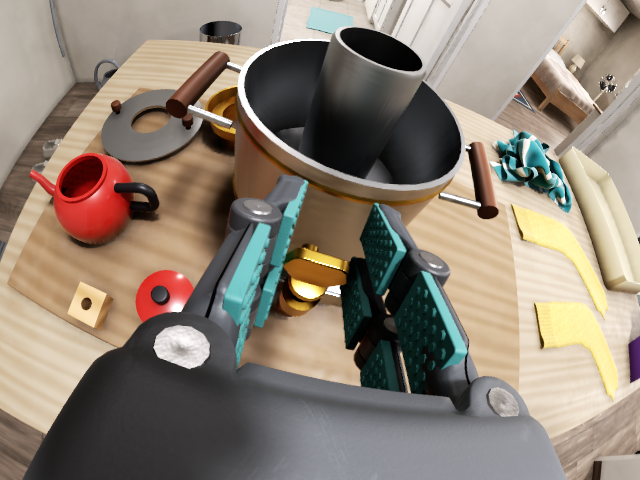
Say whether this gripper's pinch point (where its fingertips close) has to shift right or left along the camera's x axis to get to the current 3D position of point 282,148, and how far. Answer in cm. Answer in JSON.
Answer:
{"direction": "left", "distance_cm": 2.0}

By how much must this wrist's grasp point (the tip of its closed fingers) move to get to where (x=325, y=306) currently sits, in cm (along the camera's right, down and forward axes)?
(0.4, 6.5, 18.8)

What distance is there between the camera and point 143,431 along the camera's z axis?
0.022 metres

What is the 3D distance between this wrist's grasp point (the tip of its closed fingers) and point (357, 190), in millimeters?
38

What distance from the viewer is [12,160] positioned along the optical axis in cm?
96.7

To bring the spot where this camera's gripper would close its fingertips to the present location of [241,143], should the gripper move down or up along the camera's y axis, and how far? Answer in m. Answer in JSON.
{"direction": "up", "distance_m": 0.066}

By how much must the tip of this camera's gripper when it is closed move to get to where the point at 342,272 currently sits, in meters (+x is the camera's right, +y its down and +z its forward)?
(0.008, 0.008, 0.004)

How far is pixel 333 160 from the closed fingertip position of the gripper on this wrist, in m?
0.091

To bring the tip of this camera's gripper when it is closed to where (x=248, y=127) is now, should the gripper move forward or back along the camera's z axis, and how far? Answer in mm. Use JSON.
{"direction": "forward", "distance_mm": 21}

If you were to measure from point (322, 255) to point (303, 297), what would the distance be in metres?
0.031

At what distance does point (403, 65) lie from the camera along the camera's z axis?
167 millimetres

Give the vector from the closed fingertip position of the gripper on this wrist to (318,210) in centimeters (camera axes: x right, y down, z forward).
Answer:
(-0.3, -2.3, 3.6)

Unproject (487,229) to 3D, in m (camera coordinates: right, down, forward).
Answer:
(0.277, -0.017, 0.438)

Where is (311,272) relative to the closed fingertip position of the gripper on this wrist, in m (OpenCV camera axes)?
(-0.006, 0.008, 0.011)

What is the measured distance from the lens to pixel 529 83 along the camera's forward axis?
3478mm

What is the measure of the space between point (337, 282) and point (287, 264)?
26 millimetres

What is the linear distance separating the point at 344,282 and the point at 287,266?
28 millimetres

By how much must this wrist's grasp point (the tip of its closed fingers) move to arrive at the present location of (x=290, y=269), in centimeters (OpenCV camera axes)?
(-1.6, 0.7, 1.3)

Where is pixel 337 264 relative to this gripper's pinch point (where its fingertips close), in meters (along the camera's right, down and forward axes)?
(0.006, 0.004, 0.003)

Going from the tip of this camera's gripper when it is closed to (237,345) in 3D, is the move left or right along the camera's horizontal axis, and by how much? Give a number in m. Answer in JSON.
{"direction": "left", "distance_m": 0.020}
